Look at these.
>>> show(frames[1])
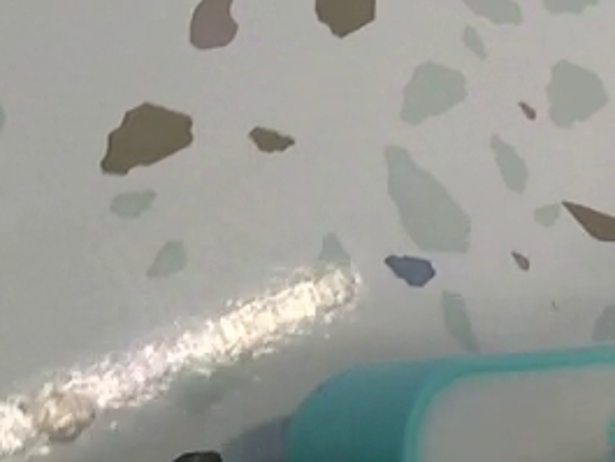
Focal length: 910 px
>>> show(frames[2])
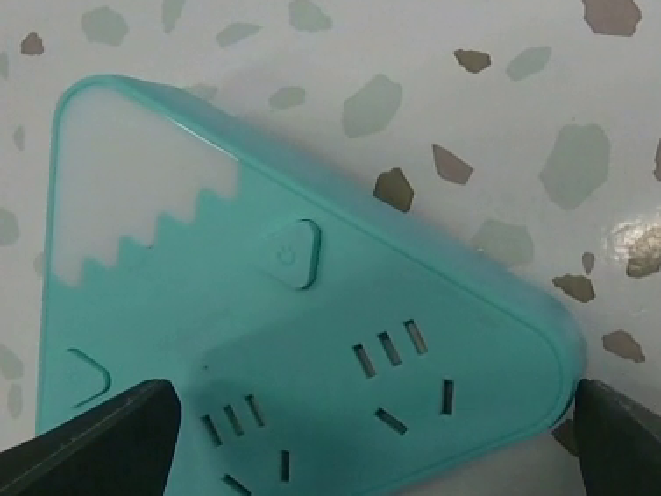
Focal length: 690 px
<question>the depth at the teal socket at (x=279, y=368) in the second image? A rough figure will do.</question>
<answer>About 0.15 meters.</answer>
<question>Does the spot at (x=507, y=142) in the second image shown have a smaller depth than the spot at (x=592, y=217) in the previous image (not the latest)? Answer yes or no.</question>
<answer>Yes.</answer>
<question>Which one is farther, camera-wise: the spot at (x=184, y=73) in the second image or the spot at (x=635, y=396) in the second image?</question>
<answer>The spot at (x=184, y=73) in the second image.</answer>
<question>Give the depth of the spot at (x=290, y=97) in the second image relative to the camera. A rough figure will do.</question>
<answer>About 0.20 meters.</answer>
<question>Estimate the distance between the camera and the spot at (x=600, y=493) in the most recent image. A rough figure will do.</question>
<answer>About 0.12 meters.</answer>
